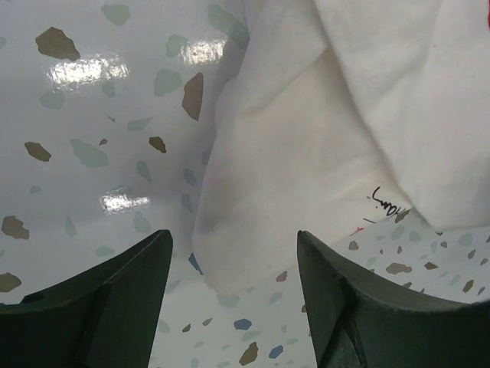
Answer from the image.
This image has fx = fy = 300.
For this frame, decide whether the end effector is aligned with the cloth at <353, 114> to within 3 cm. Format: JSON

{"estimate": false}

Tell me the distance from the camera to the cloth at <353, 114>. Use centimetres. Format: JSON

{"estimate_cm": 19.5}

